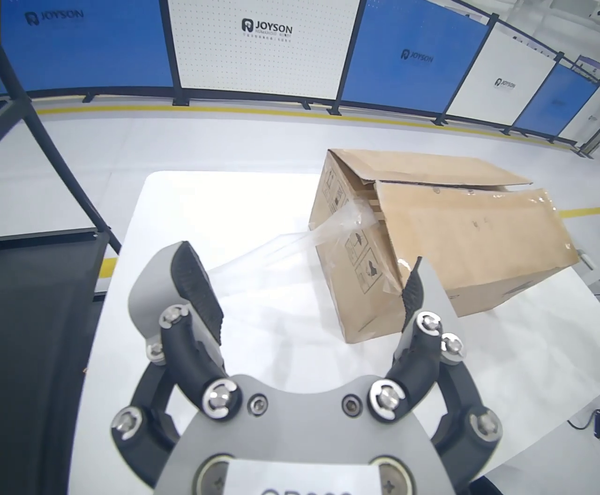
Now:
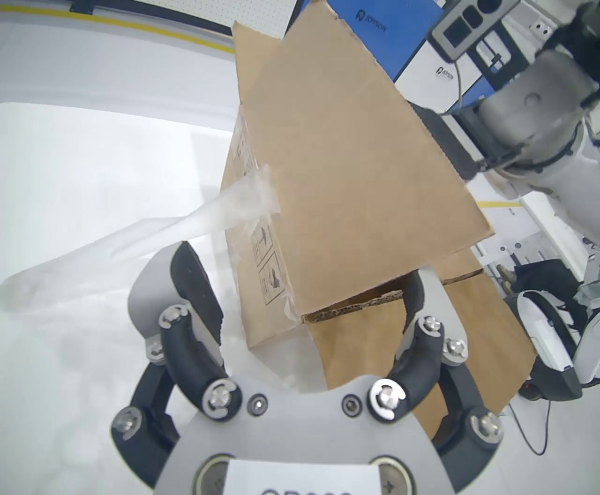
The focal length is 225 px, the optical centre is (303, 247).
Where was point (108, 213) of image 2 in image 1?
[234, 239]
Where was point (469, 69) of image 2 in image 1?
[530, 75]
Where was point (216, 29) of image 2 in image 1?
[281, 99]
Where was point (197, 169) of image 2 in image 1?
[290, 204]
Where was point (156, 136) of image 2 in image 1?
[260, 184]
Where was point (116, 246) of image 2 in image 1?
[241, 262]
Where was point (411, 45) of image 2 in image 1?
[462, 67]
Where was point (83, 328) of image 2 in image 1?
[224, 318]
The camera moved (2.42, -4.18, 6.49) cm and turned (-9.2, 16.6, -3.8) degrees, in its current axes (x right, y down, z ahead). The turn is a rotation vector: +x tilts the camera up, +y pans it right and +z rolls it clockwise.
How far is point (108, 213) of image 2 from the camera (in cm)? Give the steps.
Match in image 1: (234, 239)
Lens distortion: too large to triangulate
Depth by eye ≈ 28.2 cm
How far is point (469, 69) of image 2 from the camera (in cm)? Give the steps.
Match in image 1: (530, 75)
Lens distortion: too large to triangulate
Depth by eye ≈ 262.4 cm
